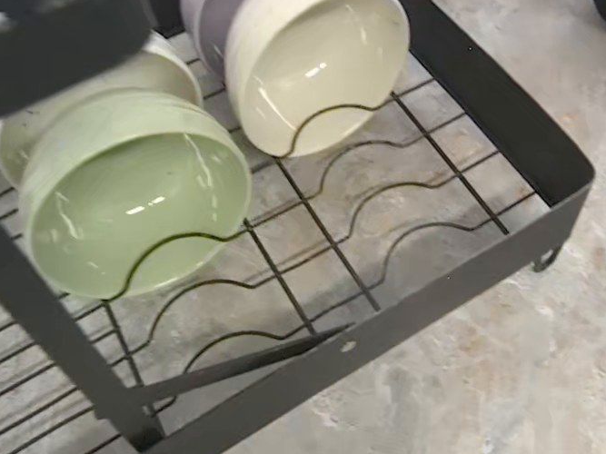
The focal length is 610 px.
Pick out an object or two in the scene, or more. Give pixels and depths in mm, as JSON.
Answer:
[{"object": "dish rack", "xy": [257, 399], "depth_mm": 273}, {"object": "pale green bowl", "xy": [130, 206], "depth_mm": 358}]

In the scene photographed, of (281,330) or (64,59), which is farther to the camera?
(281,330)

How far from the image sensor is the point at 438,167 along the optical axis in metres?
0.402

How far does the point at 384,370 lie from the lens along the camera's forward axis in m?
0.335

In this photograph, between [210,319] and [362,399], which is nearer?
[362,399]

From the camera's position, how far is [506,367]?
1.078ft

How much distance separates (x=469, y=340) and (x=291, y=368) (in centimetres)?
12.2

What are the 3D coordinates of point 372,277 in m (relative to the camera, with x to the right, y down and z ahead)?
(0.043, 0.030, 0.365)

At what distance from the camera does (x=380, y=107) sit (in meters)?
0.401

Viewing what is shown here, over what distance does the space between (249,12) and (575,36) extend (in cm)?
26.6

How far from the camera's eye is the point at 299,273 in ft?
1.220

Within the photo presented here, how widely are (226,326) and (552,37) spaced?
317mm

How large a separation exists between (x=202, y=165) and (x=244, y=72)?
0.053 meters

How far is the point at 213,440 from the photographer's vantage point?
0.279 meters

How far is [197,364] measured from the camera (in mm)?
350

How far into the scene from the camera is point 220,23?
36.8 cm

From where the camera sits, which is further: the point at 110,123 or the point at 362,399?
the point at 362,399

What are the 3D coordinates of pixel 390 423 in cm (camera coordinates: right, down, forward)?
(4.8, 10.0, 32.0)
